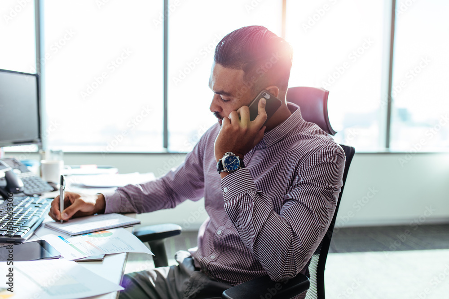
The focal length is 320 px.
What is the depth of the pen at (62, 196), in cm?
94.6
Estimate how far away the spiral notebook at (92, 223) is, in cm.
94.6
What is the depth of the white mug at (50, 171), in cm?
156.8
